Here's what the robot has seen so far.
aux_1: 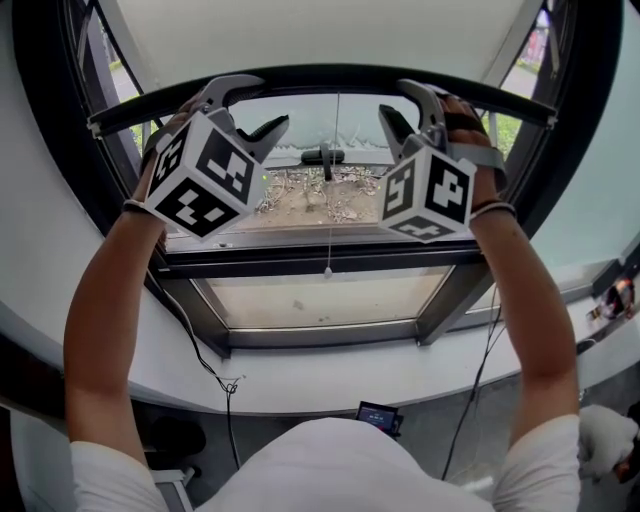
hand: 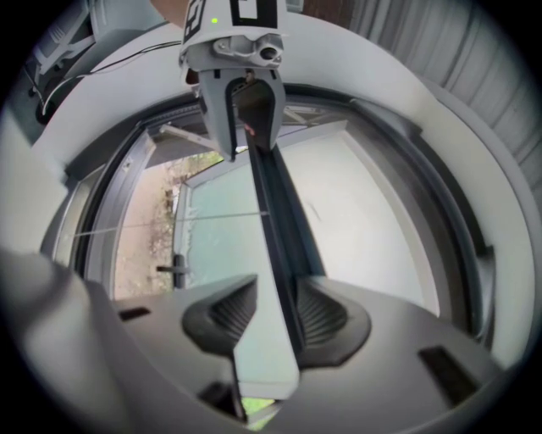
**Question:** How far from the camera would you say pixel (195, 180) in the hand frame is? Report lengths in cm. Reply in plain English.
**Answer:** Pixel (195, 180) in the hand frame has a depth from the camera of 53.2 cm.

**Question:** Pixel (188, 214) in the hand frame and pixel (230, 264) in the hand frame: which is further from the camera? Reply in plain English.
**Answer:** Ranking pixel (188, 214) in the hand frame and pixel (230, 264) in the hand frame by depth, the farther comes out as pixel (188, 214) in the hand frame.

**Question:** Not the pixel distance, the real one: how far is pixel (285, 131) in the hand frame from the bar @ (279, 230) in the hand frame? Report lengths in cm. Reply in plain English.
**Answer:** A string stretched from pixel (285, 131) in the hand frame to the bar @ (279, 230) in the hand frame would measure 50.1 cm.

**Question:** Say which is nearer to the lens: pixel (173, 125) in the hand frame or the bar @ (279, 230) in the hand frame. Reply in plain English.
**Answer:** Between pixel (173, 125) in the hand frame and the bar @ (279, 230) in the hand frame, the one more in the foreground is the bar @ (279, 230) in the hand frame.

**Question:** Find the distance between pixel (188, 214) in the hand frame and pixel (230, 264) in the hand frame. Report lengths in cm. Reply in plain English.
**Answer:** The actual distance between pixel (188, 214) in the hand frame and pixel (230, 264) in the hand frame is close to 30.9 cm.

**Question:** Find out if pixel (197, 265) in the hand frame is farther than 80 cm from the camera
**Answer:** no

